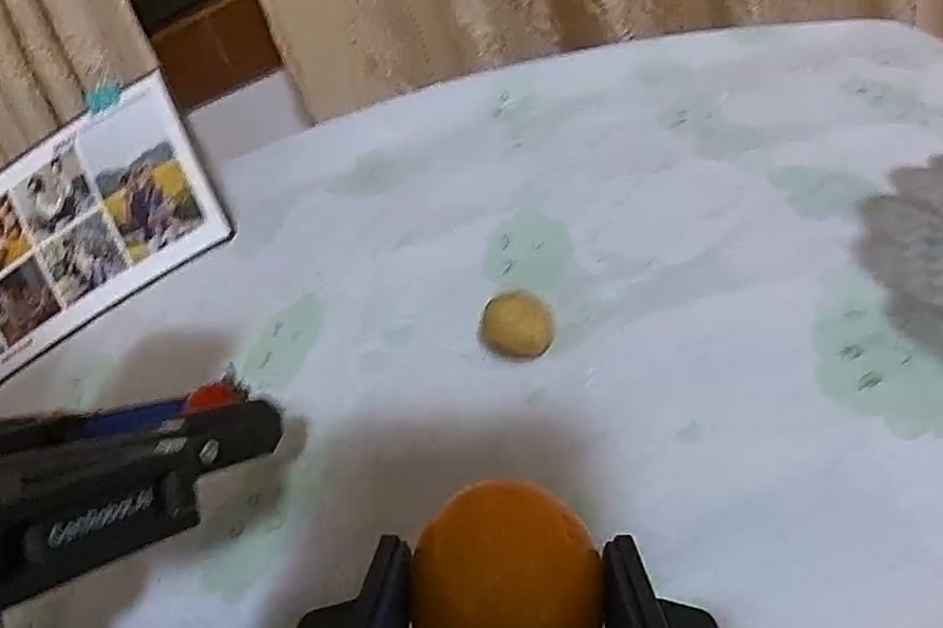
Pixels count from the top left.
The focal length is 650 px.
What would you say the width of the tan round fruit at (516, 327) is? Use centimeters. No need to be exact.
Approx. 3 centimetres.
Would you say the white cloth or the small orange at (505, 585) is farther from the camera?
The white cloth.
